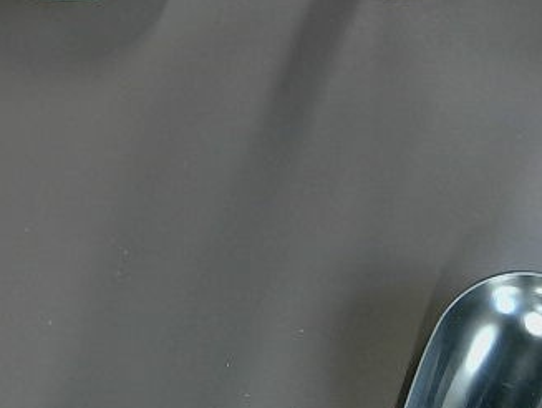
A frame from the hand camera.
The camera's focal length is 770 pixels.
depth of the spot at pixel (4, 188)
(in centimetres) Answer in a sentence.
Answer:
The depth of the spot at pixel (4, 188) is 43.1 cm.
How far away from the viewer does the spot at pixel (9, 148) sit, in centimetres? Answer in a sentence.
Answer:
In camera coordinates, the spot at pixel (9, 148) has a depth of 43.3 cm.
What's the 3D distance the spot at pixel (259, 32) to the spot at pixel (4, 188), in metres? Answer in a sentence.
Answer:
Measured point to point, the spot at pixel (259, 32) and the spot at pixel (4, 188) are 0.167 m apart.
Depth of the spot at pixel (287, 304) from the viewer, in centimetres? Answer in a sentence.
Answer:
The distance from the camera to the spot at pixel (287, 304) is 42.0 cm.
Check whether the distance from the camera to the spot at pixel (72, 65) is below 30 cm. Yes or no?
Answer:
no
